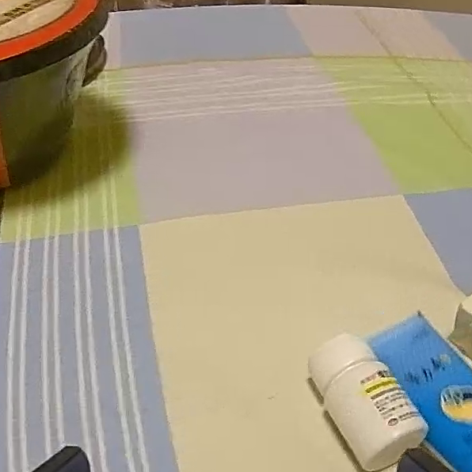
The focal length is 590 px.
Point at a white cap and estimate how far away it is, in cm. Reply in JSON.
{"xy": [343, 352], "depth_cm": 21.5}
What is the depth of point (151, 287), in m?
0.259
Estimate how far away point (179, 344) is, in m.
0.240
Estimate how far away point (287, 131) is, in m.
0.349
